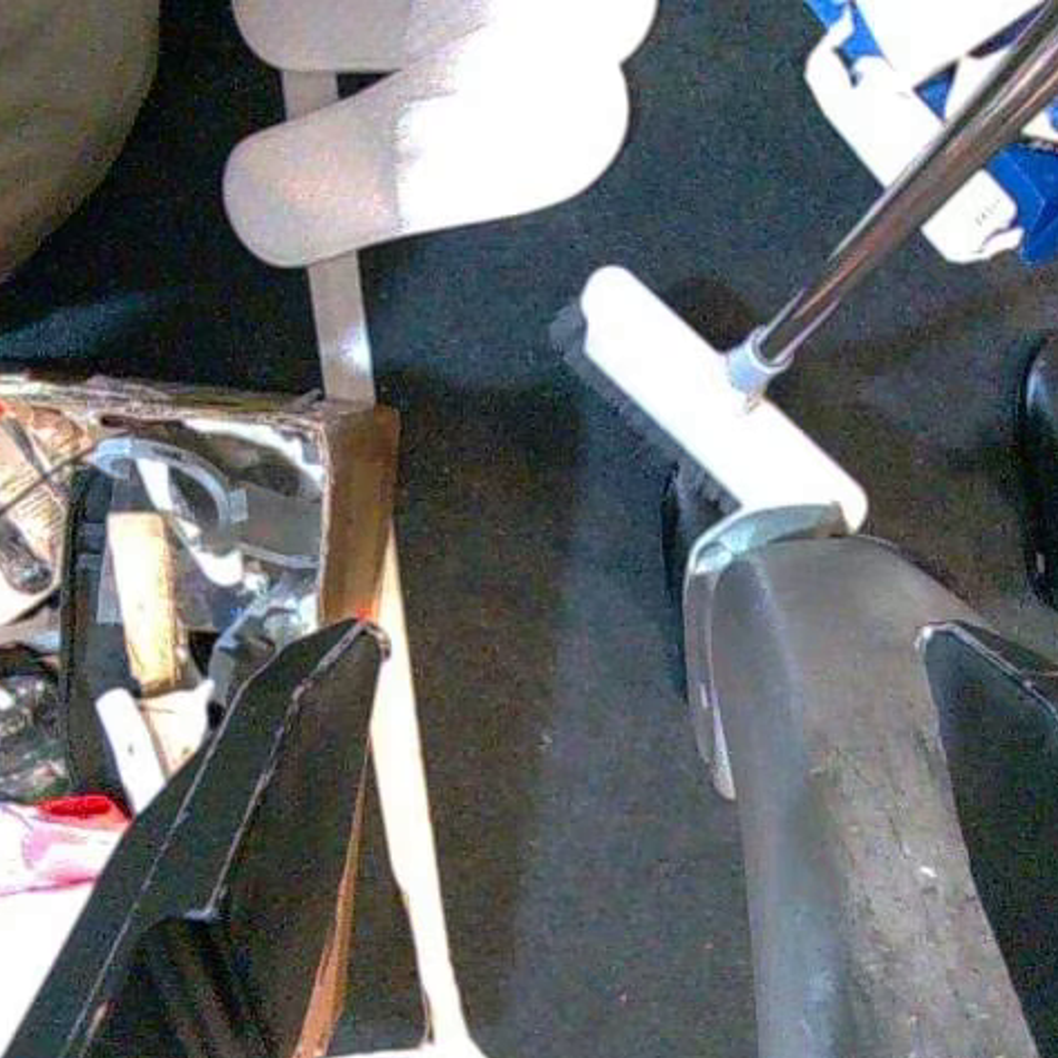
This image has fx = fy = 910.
Input: For a narrow frame that holds only half the photo, right or left, which half should go in so the broom handle at (953, 162) is included?
Output: right
Input: If things can only be pushed leftward in the camera's view, which of the pale dustpan scoop at (486, 133) or the broom handle at (953, 162) should be pushed to widen the gap between them?
Output: the pale dustpan scoop
